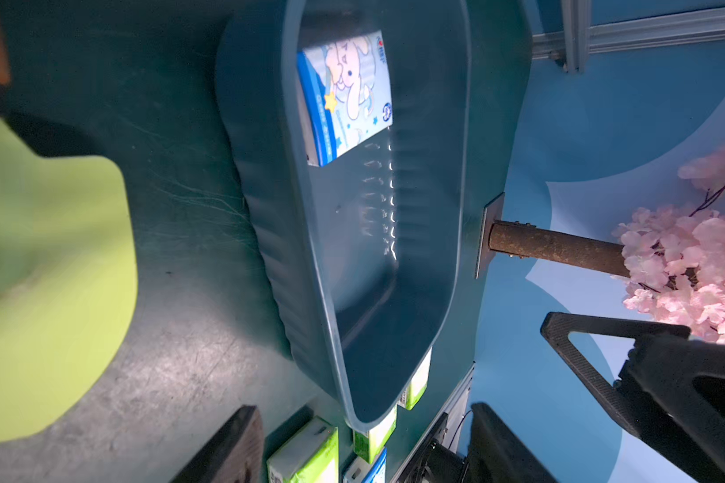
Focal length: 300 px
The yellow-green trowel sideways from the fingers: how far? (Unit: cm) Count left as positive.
+10.5
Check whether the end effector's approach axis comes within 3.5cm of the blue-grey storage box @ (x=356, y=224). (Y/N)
Y
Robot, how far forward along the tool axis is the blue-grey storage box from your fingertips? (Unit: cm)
15.3
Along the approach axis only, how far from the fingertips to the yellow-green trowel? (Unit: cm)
2.2
